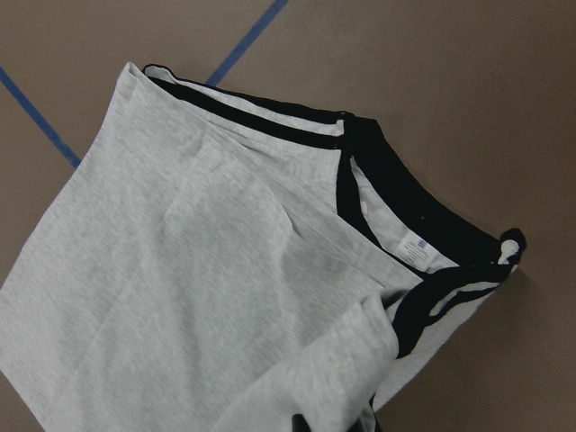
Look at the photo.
### How wide is the small white label at 415,251 from the gripper's point of view in cm? Answer in a sentence.
A grasp on the small white label at 415,251 requires a jaw opening of about 2.6cm.

